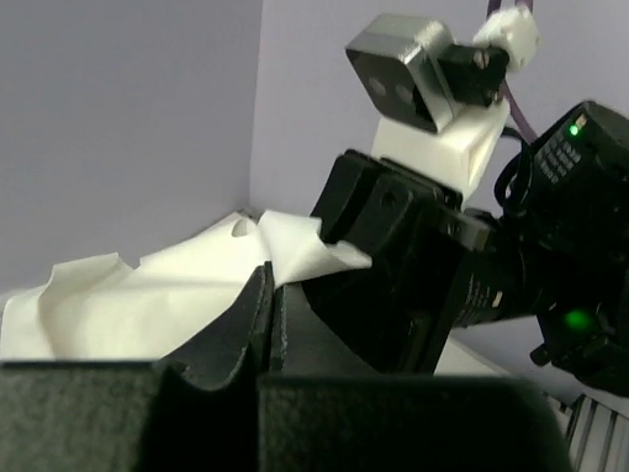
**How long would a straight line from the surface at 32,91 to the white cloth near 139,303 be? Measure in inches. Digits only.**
19.6

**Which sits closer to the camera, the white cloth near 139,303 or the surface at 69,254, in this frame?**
white cloth near 139,303

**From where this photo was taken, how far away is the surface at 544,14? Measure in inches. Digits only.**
22.3

